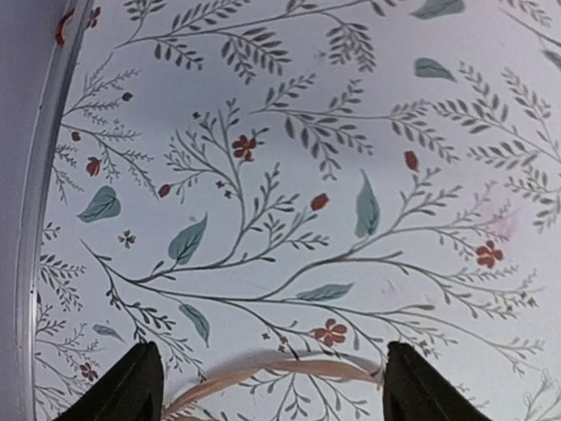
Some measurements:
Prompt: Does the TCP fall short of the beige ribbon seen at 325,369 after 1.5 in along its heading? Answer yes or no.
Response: yes

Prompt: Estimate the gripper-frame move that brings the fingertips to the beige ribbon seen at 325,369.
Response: It's 2.9 cm to the right, 8.8 cm down and 5.9 cm forward.

